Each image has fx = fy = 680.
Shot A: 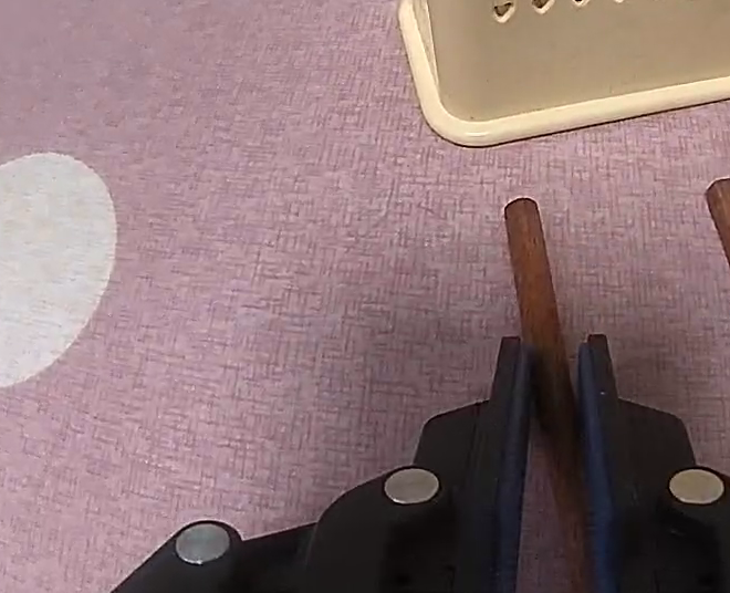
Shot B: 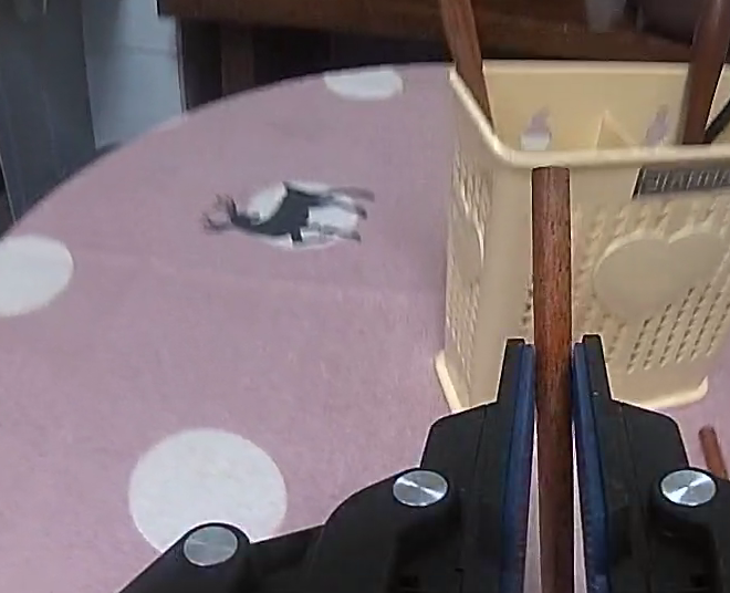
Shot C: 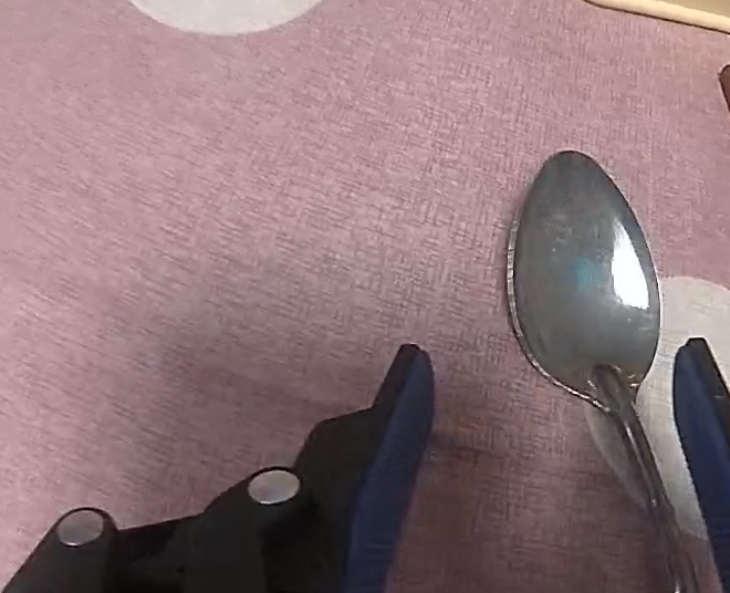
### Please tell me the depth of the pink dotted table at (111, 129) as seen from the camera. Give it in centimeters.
Maybe 15.7 centimeters.

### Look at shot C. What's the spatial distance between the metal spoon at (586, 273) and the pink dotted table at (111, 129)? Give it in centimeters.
Around 11.9 centimeters, point to point.

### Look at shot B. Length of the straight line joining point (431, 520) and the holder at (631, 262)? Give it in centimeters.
It comes to 18.2 centimeters.

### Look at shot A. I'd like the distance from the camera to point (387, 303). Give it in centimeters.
Looks like 14.4 centimeters.

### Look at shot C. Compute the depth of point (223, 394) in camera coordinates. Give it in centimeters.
Depth: 13.4 centimeters.

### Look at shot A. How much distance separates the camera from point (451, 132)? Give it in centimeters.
Somewhere near 15.8 centimeters.

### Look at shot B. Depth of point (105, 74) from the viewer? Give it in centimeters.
Roughly 95.5 centimeters from the viewpoint.

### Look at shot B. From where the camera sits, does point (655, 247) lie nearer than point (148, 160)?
Yes.

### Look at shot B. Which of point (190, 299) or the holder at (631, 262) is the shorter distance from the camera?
Going with the holder at (631, 262).

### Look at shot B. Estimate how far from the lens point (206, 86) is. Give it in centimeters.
About 98.0 centimeters from the camera.

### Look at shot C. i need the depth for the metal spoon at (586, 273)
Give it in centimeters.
Around 14.3 centimeters.

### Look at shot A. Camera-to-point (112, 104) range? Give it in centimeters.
It's 18.7 centimeters away.

